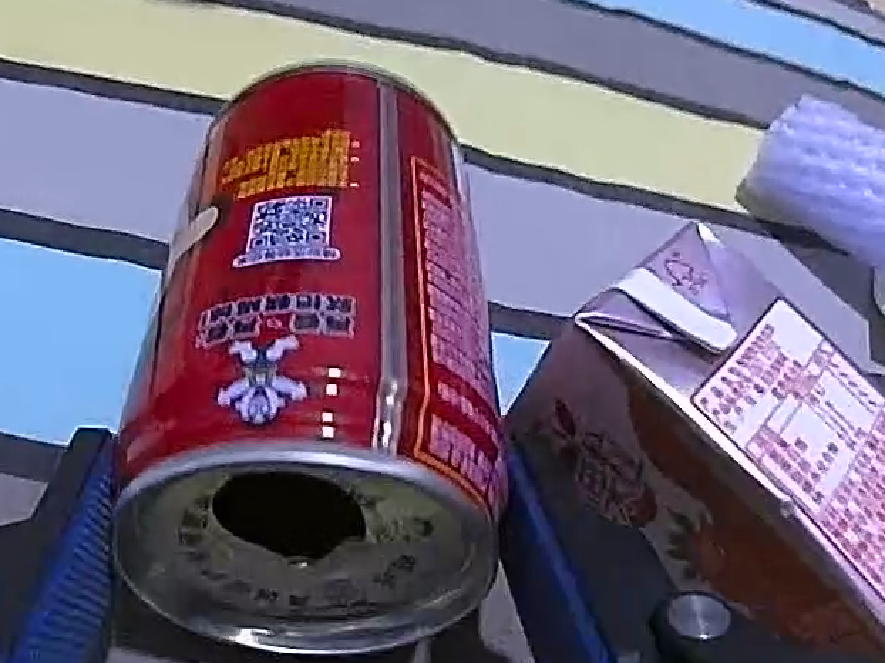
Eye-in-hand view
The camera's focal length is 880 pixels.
Input: Suppose the arm on whichever side of the frame is closer handles the milk carton seen at (751, 463). Is that the right-side arm?
Output: yes
Input: If only the left half of the picture were kept, would the part of the milk carton seen at (751, 463) be cropped out?
Output: yes
